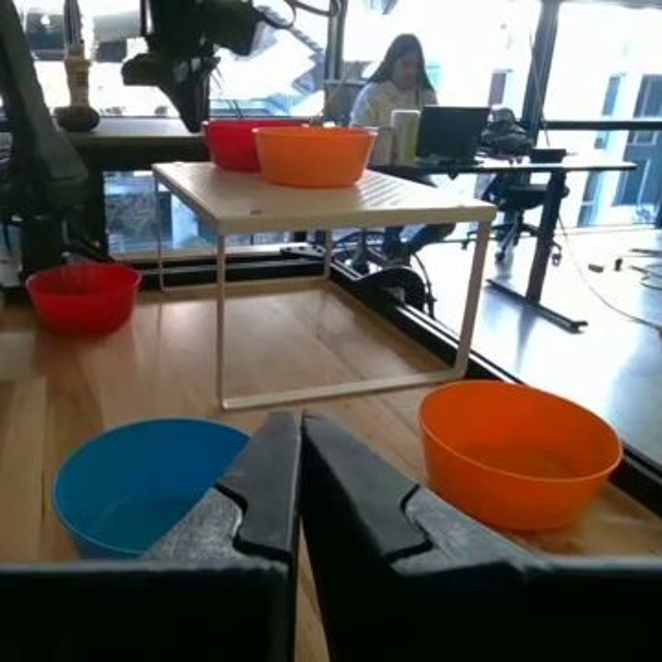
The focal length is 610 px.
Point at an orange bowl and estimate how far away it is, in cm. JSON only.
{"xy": [523, 453], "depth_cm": 41.7}
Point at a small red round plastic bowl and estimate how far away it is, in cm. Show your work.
Pixel: (78, 300)
Opposite edges: (32, 299), (135, 299)
Size in pixels = 135 - 32 = 103 px
Real size ≈ 10.1 cm
Distance = focal length × real size / size in pixels = 610 × 10.1 / 103 = 59.8 cm
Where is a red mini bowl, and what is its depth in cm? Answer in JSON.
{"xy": [228, 136], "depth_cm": 63.3}
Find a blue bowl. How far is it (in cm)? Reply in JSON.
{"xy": [138, 475], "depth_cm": 37.3}
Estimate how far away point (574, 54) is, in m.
3.654
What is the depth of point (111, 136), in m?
1.178
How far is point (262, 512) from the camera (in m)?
0.070
